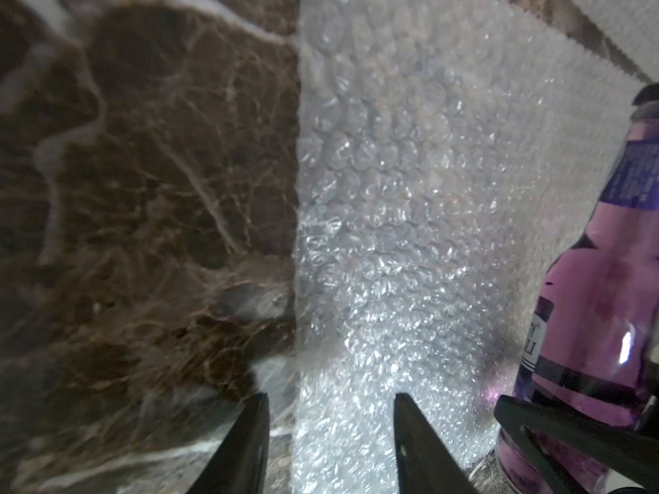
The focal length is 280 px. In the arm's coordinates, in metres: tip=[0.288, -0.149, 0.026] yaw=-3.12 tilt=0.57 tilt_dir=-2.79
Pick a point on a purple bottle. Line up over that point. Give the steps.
Purple bottle: pixel (616, 277)
Spot straight below the gripper: (307, 377)
Error right in the picture ≈ 0.136 m
Error up in the picture ≈ 0.026 m
Picture right, in the arm's axes = (cos(yaw), sin(yaw)) = (cos(-3.12), sin(-3.12)) = (-1.000, -0.022)
Picture up, in the arm's axes = (-sin(yaw), cos(yaw)) = (0.022, -1.000)
Move = error right · picture right + error up · picture up = 0.136 · (-1.000, -0.022) + 0.026 · (0.022, -1.000) = (-0.135, -0.029) m
Goal = tip + move = (0.288, -0.149) + (-0.135, -0.029) = (0.153, -0.178) m
Distance to move = √((-0.135)² + (-0.029)²) = 0.138 m
Lined up before the move (within 0.02 m)? 0.138 ≥ 0.02, so no
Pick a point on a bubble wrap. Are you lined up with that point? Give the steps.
Bubble wrap: pixel (465, 119)
Spot straight below the gripper: (307, 377)
Error right in the picture ≈ 0.074 m
Error up in the picture ≈ 0.090 m
Picture right, in the arm's axes = (cos(yaw), sin(yaw)) = (cos(-3.12), sin(-3.12)) = (-1.000, -0.022)
Picture up, in the arm's axes = (-sin(yaw), cos(yaw)) = (0.022, -1.000)
Move = error right · picture right + error up · picture up = 0.074 · (-1.000, -0.022) + 0.090 · (0.022, -1.000) = (-0.072, -0.092) m
Goal = tip + move = (0.288, -0.149) + (-0.072, -0.092) = (0.216, -0.241) m
Distance to move = √((-0.072)² + (-0.092)²) = 0.117 m
Lined up (within 0.02 m)? 0.117 ≥ 0.02, so no
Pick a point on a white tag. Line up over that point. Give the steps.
White tag: pixel (535, 338)
Spot straight below the gripper: (307, 377)
Error right in the picture ≈ 0.129 m
Error up in the picture ≈ -0.015 m, ignoring height (the point only appears above the landing spot because of the viewpoint)
Picture right, in the arm's axes = (cos(yaw), sin(yaw)) = (cos(-3.12), sin(-3.12)) = (-1.000, -0.022)
Picture up, in the arm's axes = (-sin(yaw), cos(yaw)) = (0.022, -1.000)
Move = error right · picture right + error up · picture up = 0.129 · (-1.000, -0.022) + (-0.015) · (0.022, -1.000) = (-0.129, 0.012) m
Goal = tip + move = (0.288, -0.149) + (-0.129, 0.012) = (0.159, -0.137) m
Distance to move = √((-0.129)² + 0.012²) = 0.130 m
Lined up before the move (within 0.02 m)? 0.130 ≥ 0.02, so no
